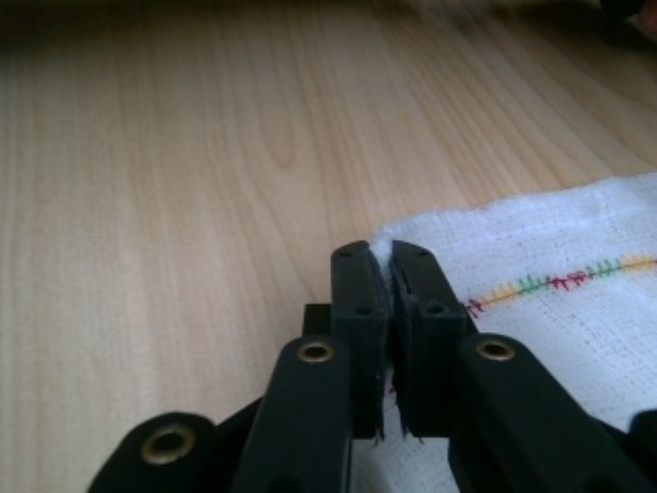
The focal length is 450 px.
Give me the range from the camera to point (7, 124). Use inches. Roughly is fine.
around 5 in
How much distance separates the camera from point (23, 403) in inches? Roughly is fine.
around 4 in
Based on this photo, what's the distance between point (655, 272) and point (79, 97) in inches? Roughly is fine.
around 7 in
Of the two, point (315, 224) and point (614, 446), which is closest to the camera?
point (614, 446)
